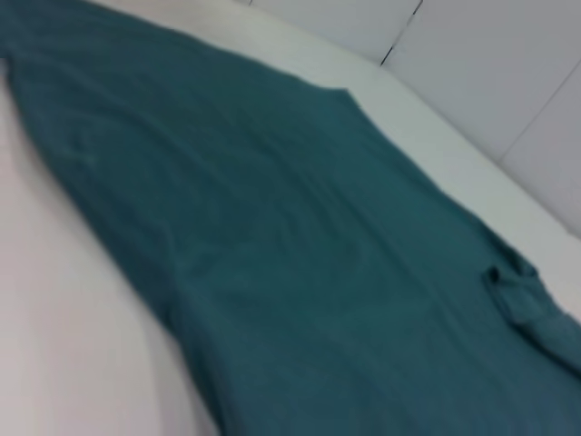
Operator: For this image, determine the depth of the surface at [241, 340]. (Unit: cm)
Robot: 29.4 cm
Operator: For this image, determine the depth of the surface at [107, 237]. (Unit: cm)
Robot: 31.0 cm
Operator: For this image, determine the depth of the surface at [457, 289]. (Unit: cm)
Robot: 49.3 cm
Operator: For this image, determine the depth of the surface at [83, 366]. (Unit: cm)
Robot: 23.9 cm
